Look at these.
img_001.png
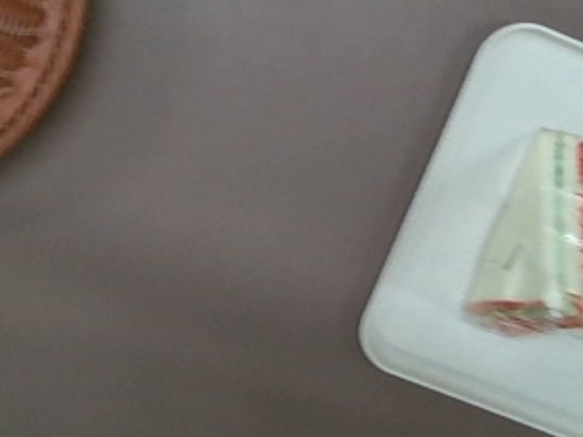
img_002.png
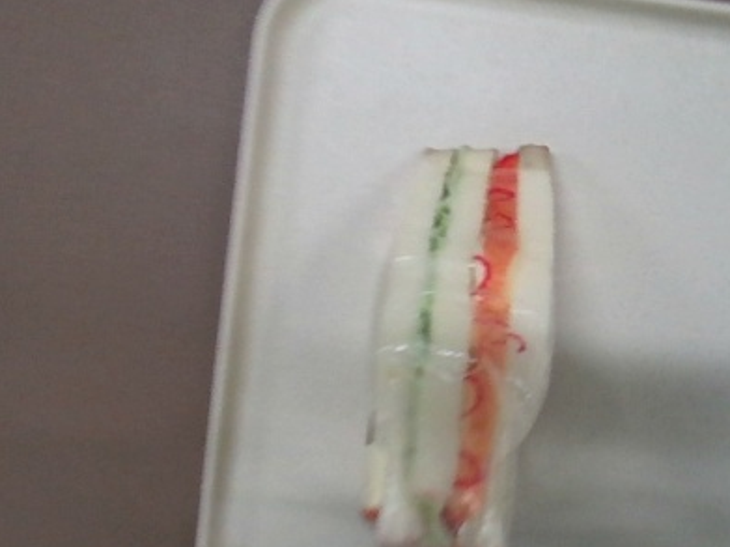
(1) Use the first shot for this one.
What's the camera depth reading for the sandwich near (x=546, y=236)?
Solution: 51.2 cm.
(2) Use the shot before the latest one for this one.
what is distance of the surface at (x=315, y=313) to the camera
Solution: 59.1 cm.
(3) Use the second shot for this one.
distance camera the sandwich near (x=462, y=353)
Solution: 20.5 cm.
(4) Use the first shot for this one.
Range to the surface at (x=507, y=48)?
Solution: 55.7 cm.
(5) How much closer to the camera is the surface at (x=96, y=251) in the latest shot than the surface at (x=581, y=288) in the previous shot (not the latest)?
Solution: 19.3 cm.
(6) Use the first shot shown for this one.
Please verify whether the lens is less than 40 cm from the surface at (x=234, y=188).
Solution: No.
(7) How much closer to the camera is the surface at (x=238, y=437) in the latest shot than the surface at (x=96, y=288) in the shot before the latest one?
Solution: 29.1 cm.
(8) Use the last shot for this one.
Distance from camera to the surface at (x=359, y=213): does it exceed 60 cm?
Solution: No.
